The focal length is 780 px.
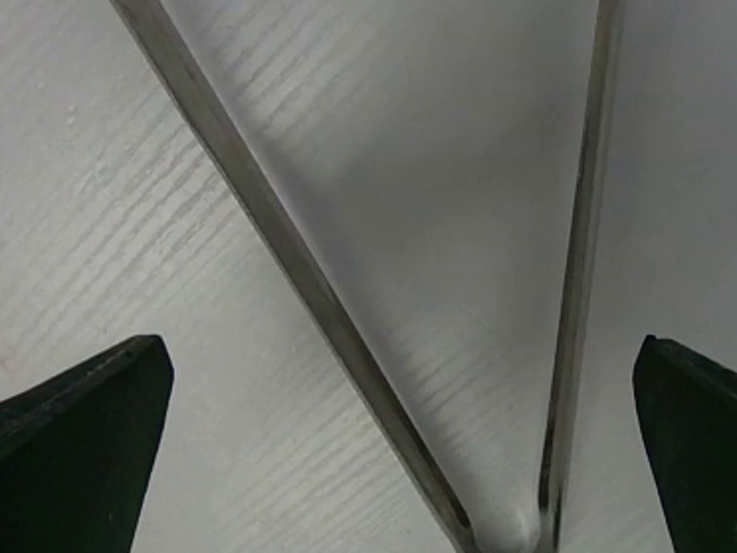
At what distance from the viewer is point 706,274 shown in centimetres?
20.1

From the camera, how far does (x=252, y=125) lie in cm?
19.9

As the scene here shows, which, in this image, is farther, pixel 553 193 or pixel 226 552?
pixel 226 552

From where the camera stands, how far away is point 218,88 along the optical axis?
7.76 inches

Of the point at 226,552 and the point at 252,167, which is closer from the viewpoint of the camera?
the point at 252,167

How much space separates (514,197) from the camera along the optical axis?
19.9 cm

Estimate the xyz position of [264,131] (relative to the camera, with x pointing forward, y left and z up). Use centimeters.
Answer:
(19.9, 2.6, 3.7)

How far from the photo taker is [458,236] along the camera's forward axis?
0.666 ft

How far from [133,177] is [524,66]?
0.341 feet

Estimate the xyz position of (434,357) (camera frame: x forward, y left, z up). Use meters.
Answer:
(0.212, -0.018, -0.022)

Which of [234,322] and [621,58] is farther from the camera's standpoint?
[234,322]

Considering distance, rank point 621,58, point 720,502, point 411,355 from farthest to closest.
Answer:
point 411,355, point 621,58, point 720,502

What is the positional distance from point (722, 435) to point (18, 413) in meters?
0.10

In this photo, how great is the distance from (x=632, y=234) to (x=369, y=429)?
88mm

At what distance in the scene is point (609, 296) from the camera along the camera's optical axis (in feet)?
0.67

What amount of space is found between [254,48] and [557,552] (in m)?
0.16

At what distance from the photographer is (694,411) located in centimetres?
11.8

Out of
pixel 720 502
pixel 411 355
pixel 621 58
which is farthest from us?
pixel 411 355

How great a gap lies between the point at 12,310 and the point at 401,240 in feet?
0.35

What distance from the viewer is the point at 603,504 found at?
22.0 centimetres

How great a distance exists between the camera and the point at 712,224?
19.8 centimetres

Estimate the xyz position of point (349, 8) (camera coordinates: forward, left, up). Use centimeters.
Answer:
(19.0, 0.5, 6.6)

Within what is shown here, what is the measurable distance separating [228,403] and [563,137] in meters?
0.12
